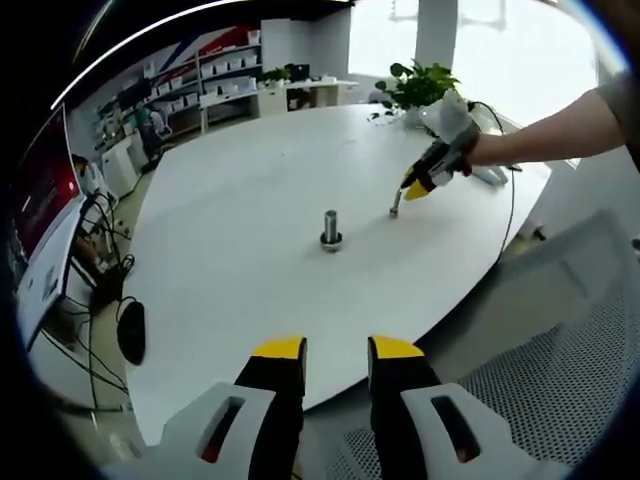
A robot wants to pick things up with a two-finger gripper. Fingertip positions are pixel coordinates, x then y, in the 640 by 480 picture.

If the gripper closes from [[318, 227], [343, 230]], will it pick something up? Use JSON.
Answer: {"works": true}

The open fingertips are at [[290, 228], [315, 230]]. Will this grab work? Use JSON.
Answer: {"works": false, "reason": "misses"}

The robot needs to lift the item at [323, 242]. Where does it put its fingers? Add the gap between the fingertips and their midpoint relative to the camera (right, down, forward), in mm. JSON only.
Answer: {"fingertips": [[317, 223], [344, 236]], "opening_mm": 51, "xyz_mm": [-4, -22, 326]}

